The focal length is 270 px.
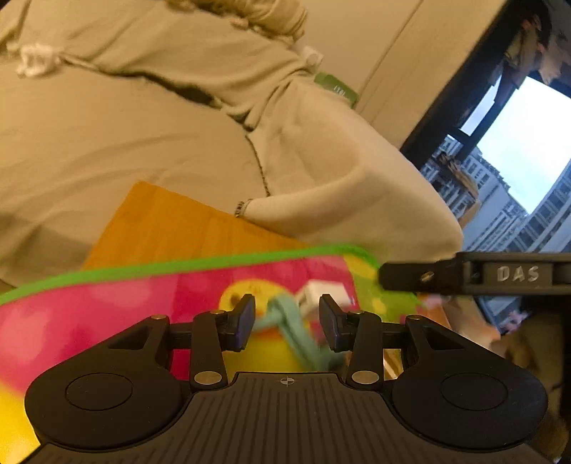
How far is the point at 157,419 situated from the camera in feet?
0.139

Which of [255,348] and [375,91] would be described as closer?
[255,348]

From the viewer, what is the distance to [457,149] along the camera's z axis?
217.0 cm

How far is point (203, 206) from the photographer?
0.274 metres

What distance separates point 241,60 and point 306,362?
77.5 centimetres

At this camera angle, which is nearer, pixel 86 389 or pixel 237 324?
pixel 86 389

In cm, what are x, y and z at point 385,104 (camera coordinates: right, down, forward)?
(28.7, -37.4, 66.0)

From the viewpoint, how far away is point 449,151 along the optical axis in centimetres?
224.3

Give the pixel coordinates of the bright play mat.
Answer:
[107, 307]

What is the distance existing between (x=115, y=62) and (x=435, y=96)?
89.3 cm

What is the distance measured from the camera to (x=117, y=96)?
458 millimetres

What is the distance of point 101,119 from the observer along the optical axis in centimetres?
37.5

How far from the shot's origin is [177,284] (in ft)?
0.597

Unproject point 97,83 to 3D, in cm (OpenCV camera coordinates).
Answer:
(-46.3, -37.4, 45.4)

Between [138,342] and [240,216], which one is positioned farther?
[240,216]

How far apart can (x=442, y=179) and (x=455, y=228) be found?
2.287 m

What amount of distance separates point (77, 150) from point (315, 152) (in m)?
0.369

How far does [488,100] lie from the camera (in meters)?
1.776
